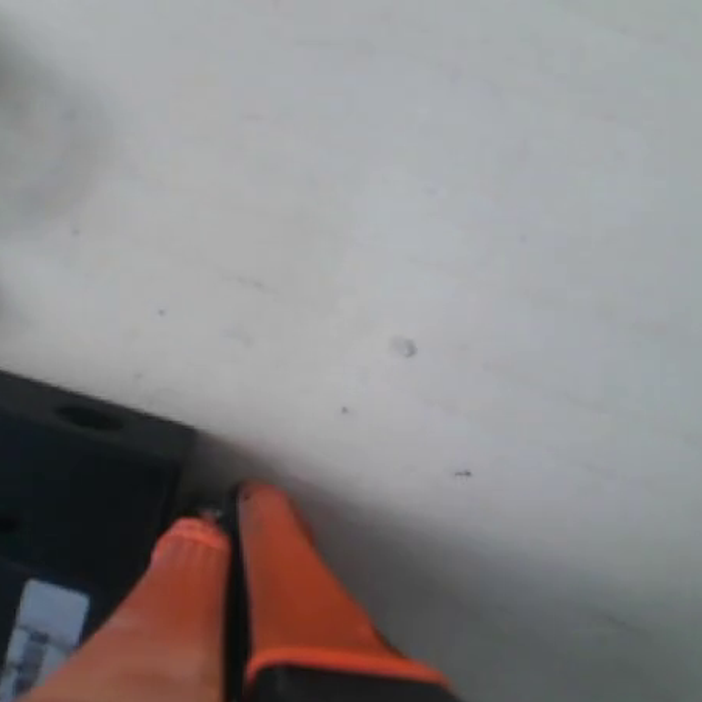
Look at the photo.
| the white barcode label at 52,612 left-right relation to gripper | left |
